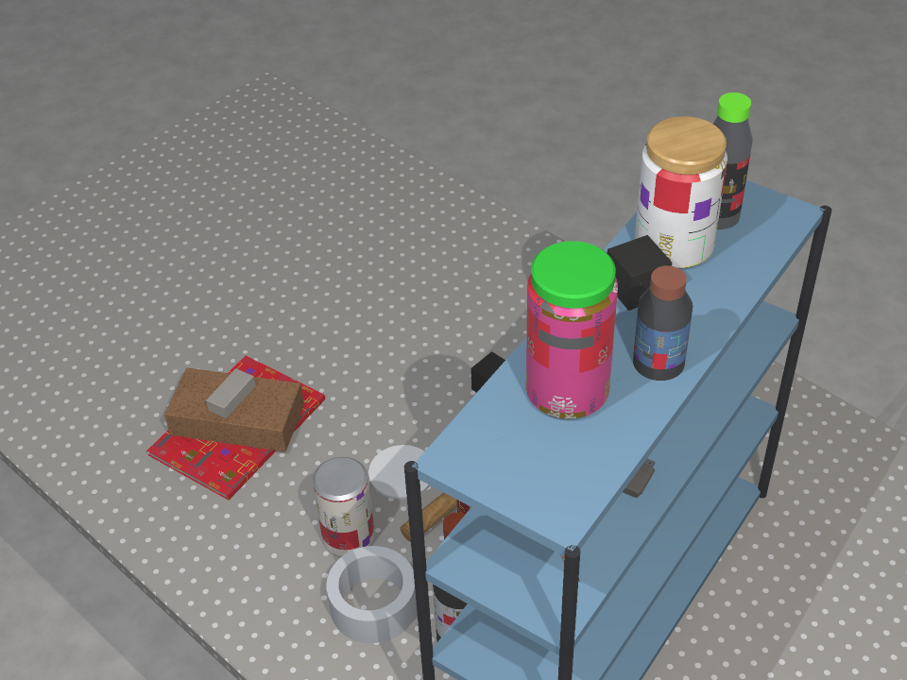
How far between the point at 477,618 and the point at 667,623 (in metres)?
0.282

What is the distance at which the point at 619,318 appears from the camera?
4.084 feet

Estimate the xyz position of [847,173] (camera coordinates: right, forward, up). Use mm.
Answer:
(993, 3329, 420)

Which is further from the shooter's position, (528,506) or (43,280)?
(43,280)

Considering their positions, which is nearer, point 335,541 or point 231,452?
point 335,541

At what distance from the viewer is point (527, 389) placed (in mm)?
1167

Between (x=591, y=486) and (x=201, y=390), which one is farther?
(x=201, y=390)

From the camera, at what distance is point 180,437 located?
1.766 metres

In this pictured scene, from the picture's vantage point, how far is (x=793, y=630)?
5.072 ft

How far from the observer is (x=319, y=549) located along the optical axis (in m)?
1.646

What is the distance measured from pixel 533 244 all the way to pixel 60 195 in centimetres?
77.4

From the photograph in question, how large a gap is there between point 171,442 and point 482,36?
232.9cm

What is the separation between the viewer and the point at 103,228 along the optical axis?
2086 mm

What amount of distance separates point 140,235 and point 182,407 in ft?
1.420

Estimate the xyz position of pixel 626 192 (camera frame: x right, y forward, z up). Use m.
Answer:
(0.433, 3.303, 0.369)

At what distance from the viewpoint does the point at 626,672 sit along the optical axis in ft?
4.920

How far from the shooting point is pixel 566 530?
1078 millimetres
